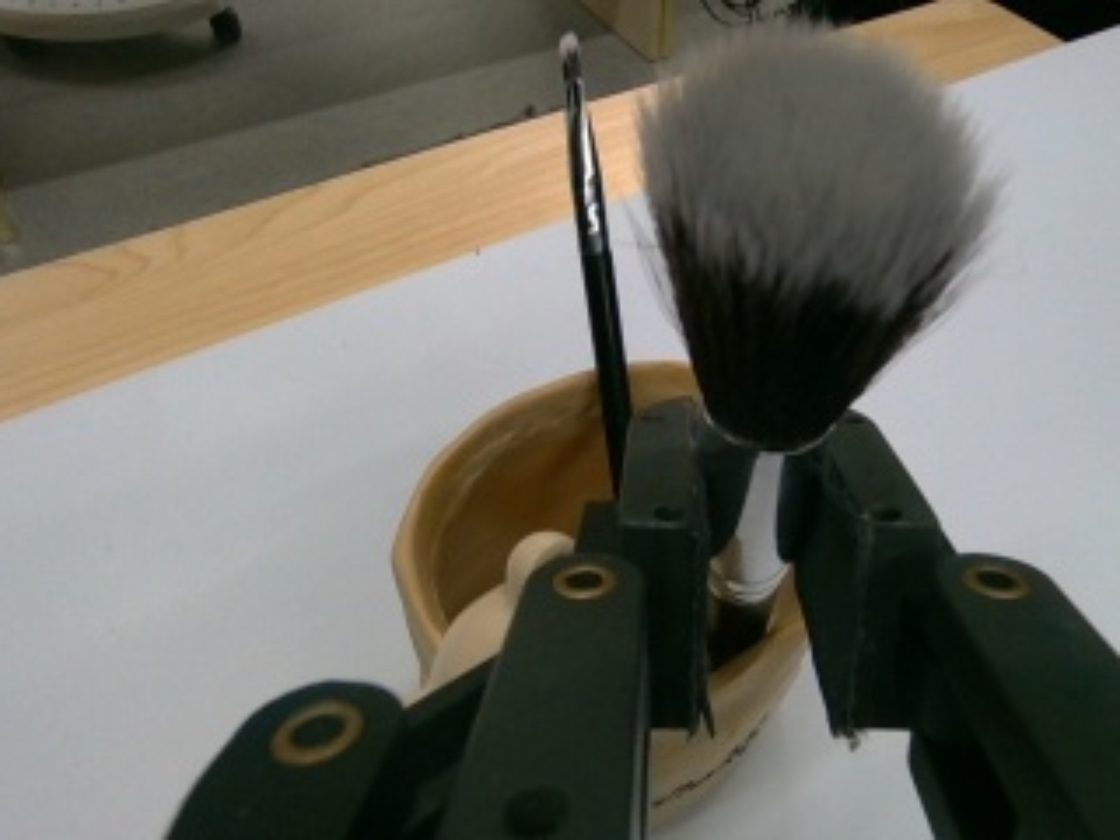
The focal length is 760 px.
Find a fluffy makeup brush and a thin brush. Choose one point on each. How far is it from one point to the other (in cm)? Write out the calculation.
Fluffy makeup brush: pixel (820, 197), depth ~ 6.5 cm
Thin brush: pixel (614, 393), depth ~ 14.4 cm
Difference in the image plane ~ 2.7 cm
Depth difference = 14.4 - 6.5 = 7.9 cm
Distance = sqrt(difference in the image plane**2 + depth difference**2) = sqrt(2.7**2 + 7.9**2) = 8.3 cm
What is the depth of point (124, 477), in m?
0.21
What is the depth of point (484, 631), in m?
0.07
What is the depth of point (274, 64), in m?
1.47
